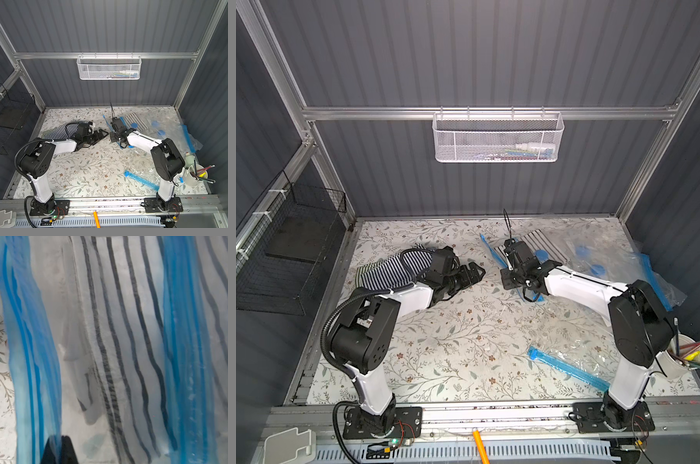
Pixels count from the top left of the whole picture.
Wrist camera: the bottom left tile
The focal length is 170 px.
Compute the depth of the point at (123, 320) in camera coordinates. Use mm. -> around 171 mm
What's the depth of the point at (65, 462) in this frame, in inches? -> around 2.8 in
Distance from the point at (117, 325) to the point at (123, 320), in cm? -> around 0.8 cm
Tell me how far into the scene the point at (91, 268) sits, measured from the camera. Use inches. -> around 7.2 in
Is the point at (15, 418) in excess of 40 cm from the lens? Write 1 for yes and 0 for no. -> 0
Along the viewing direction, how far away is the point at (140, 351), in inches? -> around 6.7 in
